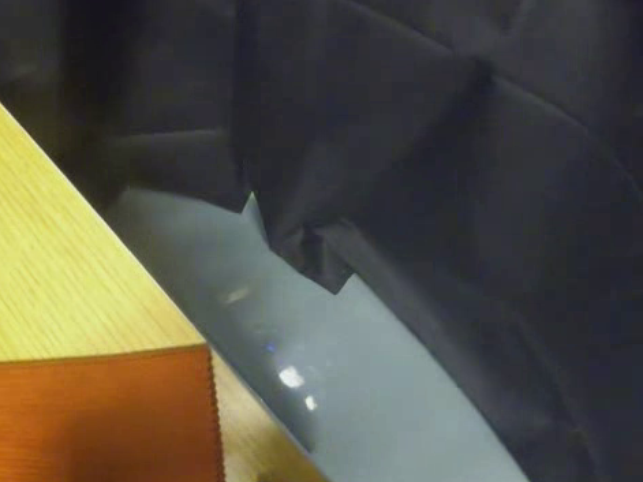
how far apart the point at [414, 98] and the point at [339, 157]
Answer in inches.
7.7 inches.

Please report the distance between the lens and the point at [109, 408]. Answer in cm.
12.3 centimetres.

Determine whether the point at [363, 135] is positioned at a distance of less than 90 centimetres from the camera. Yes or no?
Yes.

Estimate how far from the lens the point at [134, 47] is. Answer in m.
0.519 metres.

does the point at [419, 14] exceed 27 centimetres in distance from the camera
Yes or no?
Yes.

